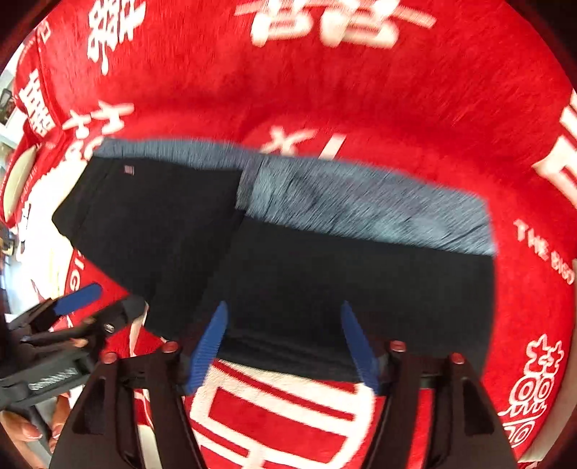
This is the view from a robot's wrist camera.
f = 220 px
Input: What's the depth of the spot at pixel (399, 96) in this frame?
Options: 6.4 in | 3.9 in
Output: 6.4 in
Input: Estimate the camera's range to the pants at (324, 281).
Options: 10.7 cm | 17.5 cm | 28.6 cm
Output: 17.5 cm
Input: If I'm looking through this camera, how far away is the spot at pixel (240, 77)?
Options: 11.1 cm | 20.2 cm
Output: 20.2 cm
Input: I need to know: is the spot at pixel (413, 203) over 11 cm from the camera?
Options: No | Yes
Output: Yes
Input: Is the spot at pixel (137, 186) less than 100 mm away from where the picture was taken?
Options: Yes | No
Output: No
